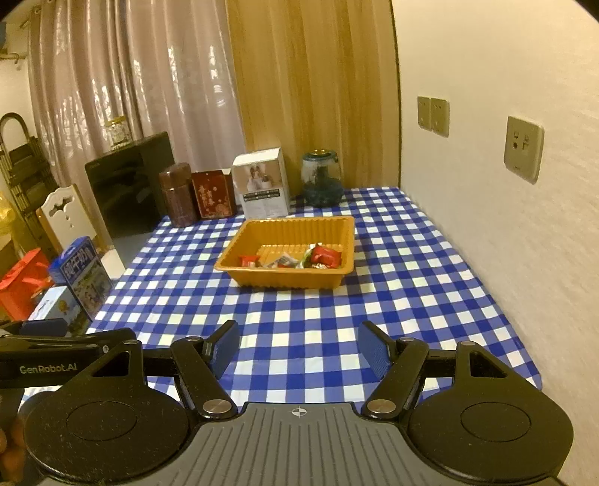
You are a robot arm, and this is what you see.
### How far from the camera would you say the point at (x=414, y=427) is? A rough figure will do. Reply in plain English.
It's about 5 cm away.

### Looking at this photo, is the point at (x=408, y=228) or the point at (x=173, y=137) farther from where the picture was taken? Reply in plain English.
The point at (x=173, y=137).

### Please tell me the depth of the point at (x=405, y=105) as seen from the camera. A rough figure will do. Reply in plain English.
About 73 cm.

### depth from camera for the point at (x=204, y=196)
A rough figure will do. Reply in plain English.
I'd estimate 82 cm.

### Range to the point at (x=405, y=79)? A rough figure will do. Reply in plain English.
67 cm, roughly.

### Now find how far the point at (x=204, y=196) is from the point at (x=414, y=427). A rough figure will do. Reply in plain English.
Around 86 cm, point to point.

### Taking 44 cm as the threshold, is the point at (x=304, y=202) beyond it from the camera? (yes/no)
Yes.

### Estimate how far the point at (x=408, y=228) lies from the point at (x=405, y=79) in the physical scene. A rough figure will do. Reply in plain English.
Just about 46 cm.

